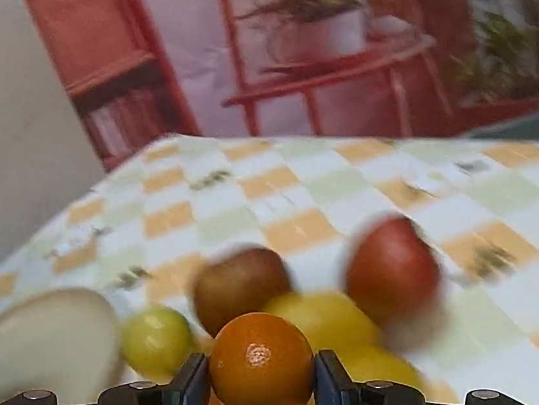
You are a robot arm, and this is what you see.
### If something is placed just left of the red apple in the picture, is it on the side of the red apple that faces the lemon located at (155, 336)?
Yes

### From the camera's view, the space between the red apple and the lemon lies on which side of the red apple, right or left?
Left

